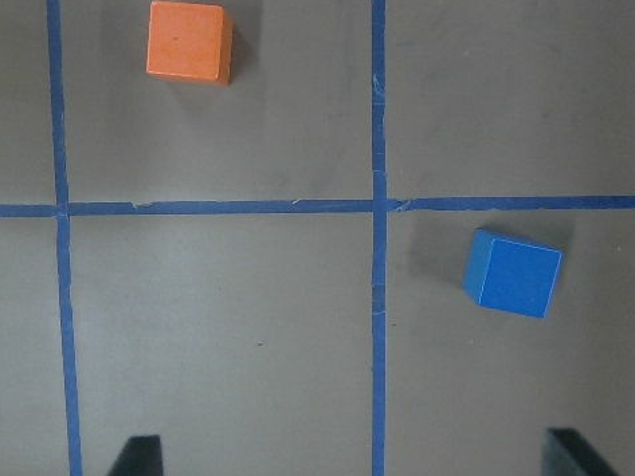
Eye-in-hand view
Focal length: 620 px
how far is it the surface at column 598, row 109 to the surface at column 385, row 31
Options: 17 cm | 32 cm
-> 17 cm
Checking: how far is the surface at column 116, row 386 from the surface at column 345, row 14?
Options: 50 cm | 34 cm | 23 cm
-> 34 cm
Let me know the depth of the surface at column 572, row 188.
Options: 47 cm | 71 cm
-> 47 cm
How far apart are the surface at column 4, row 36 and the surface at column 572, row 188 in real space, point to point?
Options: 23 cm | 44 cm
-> 44 cm
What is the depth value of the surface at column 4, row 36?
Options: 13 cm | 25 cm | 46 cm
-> 46 cm
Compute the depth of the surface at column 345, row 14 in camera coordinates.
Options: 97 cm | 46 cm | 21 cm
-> 46 cm
